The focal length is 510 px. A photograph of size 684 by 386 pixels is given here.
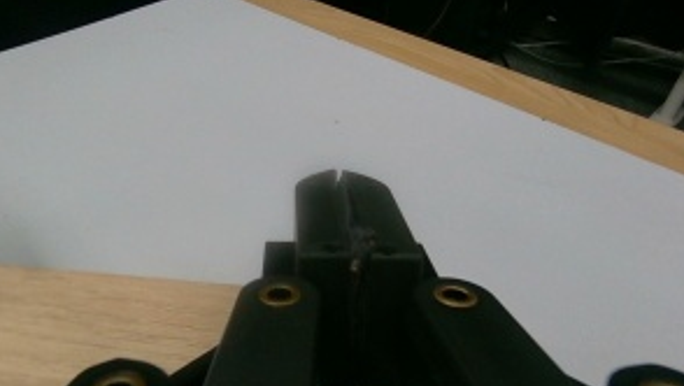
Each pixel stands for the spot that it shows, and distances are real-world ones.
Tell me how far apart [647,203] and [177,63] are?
362 millimetres

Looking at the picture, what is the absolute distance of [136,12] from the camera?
1.659ft

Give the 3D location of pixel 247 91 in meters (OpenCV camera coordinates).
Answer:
(-0.075, -0.081, 0.397)

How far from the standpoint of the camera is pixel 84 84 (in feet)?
1.28

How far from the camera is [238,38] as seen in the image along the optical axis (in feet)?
1.55

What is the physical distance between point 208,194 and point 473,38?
58.26 inches

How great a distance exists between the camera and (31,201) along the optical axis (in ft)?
0.94

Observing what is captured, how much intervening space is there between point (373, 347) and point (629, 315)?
0.23 metres

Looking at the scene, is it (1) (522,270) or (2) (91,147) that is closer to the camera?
(1) (522,270)

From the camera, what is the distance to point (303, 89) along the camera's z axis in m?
0.41

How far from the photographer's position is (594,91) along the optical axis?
165.9 cm

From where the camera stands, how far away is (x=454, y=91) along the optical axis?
41.5 cm

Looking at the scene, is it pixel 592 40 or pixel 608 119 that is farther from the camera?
pixel 592 40

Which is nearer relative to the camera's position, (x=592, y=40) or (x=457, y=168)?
(x=457, y=168)

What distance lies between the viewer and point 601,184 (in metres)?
0.34

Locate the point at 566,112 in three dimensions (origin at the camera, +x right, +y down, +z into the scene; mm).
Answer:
(185, -67, 442)

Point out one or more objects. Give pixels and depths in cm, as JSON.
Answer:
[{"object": "block", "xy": [15, 333], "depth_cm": 7.8}]

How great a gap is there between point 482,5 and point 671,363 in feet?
4.94
